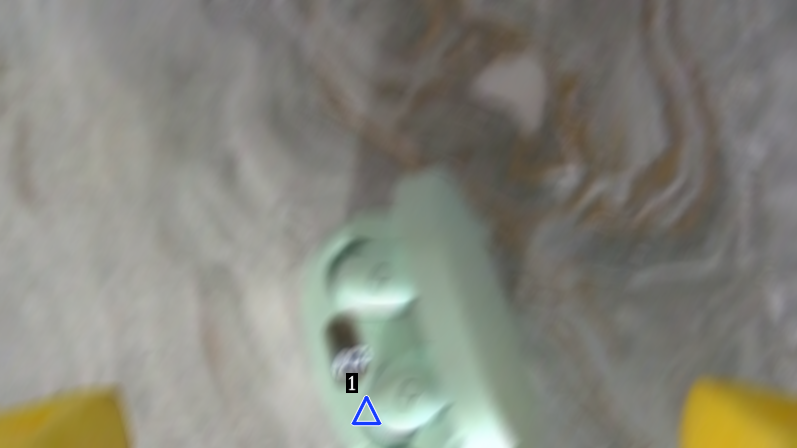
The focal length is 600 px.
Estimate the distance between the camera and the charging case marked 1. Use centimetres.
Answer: 13.9 centimetres
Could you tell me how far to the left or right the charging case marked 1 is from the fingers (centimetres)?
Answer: left by 0.8 centimetres
